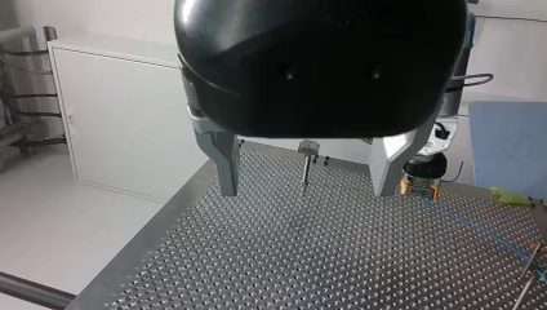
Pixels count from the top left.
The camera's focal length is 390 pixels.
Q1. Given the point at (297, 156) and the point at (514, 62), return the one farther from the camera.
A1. the point at (514, 62)

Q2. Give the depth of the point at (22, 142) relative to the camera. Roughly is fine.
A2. about 7 feet

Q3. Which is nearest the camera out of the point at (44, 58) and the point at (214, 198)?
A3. the point at (214, 198)

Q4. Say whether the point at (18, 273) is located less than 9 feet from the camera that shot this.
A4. yes

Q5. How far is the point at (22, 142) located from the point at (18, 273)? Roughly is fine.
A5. about 3 feet

